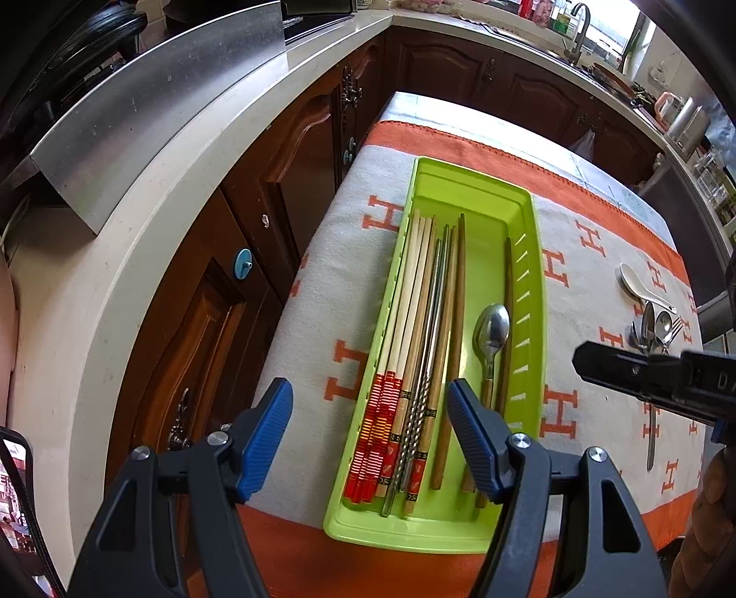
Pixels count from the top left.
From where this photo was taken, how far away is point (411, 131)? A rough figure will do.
31 centimeters

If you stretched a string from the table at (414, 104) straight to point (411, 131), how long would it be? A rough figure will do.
11 centimeters

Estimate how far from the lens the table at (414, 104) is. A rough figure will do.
36 centimeters

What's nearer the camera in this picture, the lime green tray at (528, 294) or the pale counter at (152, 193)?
The pale counter

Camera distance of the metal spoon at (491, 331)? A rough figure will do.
20 centimeters

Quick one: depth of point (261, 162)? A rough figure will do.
27 centimeters

